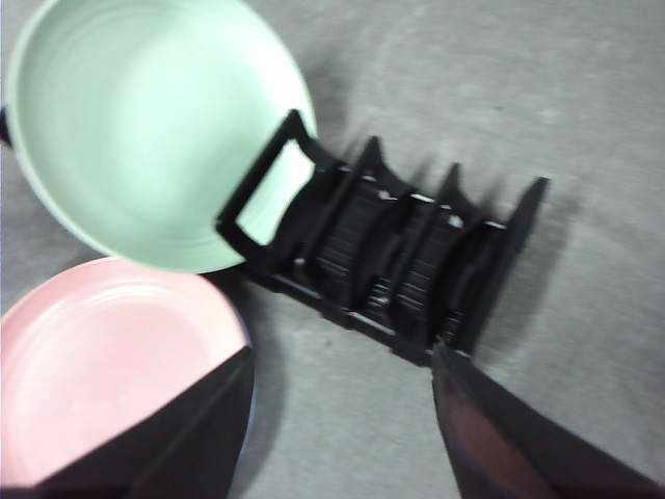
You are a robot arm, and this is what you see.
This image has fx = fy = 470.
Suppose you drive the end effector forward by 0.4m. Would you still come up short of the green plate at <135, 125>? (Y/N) N
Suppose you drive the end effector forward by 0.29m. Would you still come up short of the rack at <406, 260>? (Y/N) N
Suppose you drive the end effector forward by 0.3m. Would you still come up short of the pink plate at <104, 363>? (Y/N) N
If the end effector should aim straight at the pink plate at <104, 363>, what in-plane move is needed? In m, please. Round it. 0.18 left, then 0.13 down
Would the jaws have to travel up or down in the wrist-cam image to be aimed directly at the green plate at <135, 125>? up
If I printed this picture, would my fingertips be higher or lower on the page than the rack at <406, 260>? lower
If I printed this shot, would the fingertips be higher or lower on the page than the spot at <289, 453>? higher
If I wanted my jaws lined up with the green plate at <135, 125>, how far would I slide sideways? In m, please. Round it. 0.14 left
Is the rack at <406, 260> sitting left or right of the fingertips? right
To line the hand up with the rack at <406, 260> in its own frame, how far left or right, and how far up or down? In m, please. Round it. 0.04 right, then 0.03 down
